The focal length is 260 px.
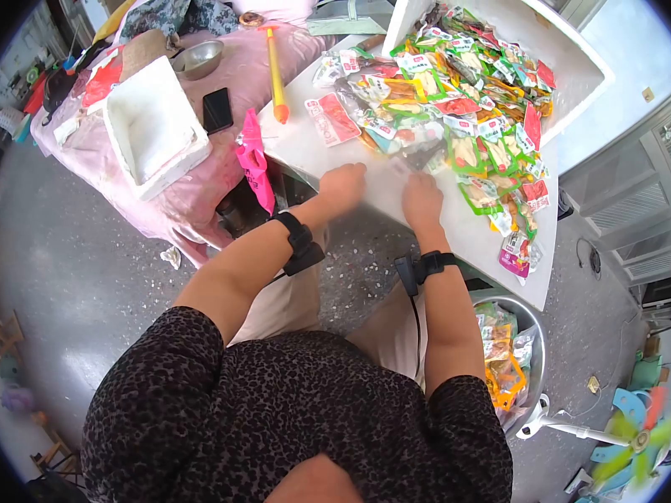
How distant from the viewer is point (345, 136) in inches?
18.97

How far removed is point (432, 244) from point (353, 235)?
1.835ft

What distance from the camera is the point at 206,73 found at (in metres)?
0.569

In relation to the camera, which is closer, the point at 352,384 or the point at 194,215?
the point at 352,384

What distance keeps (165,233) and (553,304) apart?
169.3 centimetres

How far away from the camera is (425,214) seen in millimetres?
415

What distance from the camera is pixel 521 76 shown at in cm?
44.0

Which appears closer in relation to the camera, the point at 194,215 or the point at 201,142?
the point at 201,142

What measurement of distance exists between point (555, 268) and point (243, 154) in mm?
1561

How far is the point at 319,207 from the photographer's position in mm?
387

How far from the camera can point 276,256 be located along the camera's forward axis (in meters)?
0.343

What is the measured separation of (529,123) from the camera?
48.9 cm

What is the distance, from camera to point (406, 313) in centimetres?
47.2

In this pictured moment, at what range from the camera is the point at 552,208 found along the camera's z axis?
524 mm

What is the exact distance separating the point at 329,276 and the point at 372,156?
52.2 cm

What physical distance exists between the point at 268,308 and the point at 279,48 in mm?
746

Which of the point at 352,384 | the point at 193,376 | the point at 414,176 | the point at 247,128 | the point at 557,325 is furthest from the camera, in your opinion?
the point at 557,325

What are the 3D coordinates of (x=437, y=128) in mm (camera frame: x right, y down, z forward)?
(221, -270, 483)

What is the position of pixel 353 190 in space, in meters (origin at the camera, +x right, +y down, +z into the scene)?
(0.030, -0.100, 0.411)

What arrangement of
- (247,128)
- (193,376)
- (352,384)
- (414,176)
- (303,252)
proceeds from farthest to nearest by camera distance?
(247,128) → (414,176) → (303,252) → (352,384) → (193,376)

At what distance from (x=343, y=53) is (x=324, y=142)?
11.94 inches

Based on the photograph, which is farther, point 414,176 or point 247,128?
point 247,128

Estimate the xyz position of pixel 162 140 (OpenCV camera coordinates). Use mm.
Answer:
(-412, -264, 465)
